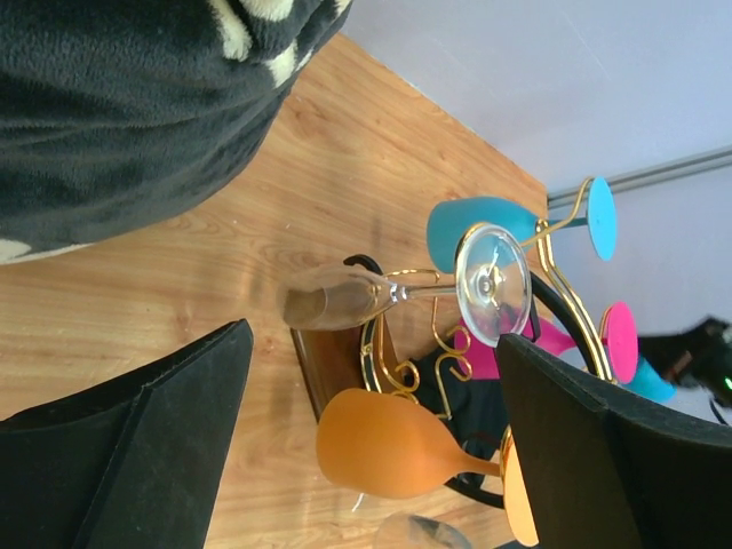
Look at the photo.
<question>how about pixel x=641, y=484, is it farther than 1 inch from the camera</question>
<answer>yes</answer>
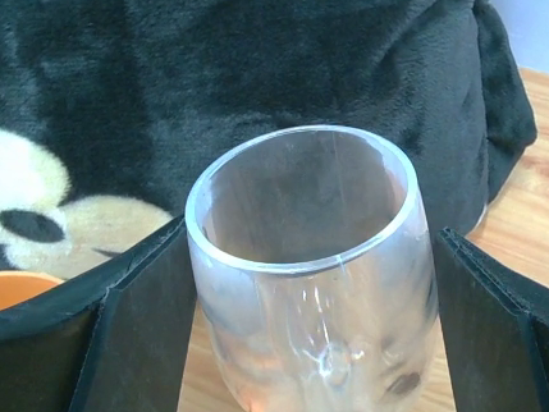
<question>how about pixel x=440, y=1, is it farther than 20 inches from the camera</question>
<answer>no</answer>
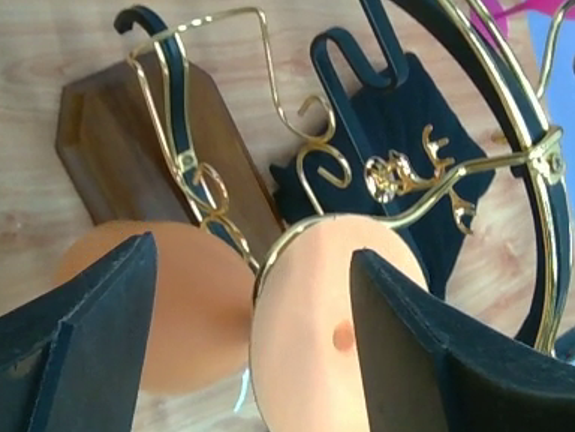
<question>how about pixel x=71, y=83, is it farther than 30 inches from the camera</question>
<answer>no</answer>
